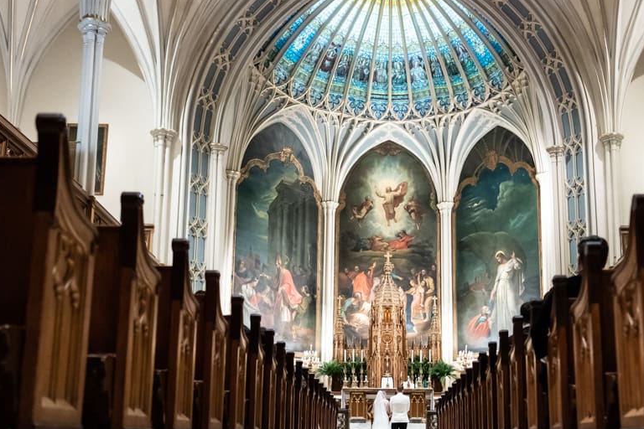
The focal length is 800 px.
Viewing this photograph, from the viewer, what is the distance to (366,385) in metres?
18.8

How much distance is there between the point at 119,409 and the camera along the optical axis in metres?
4.07

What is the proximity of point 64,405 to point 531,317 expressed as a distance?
13.7 feet

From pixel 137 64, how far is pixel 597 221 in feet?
31.9

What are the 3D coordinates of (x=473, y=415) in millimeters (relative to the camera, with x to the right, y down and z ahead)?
(1970, 2614, 10086)

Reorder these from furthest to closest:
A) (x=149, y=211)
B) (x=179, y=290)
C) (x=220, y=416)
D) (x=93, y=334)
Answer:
(x=149, y=211), (x=220, y=416), (x=179, y=290), (x=93, y=334)

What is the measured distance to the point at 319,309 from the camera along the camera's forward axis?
20.2 meters

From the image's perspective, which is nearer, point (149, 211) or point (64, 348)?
point (64, 348)

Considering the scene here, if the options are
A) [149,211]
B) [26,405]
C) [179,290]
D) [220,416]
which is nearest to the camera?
[26,405]

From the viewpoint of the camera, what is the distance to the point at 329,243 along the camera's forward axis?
2078 cm

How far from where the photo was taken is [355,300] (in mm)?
20461

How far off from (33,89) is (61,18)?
150cm

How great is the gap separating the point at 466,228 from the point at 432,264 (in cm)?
129

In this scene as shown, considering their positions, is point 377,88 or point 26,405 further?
point 377,88

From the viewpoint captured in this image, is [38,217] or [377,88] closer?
[38,217]

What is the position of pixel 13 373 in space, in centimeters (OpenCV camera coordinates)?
(-121, 63, 323)

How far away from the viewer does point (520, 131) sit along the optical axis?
63.1ft

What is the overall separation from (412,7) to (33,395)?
62.6 ft

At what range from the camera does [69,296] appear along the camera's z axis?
12.1 feet

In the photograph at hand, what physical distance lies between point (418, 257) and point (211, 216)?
5.98 metres

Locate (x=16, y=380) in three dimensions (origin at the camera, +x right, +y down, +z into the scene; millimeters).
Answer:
(-1202, 664, 3224)

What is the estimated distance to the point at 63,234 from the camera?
365cm

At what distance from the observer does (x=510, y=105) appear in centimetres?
1931
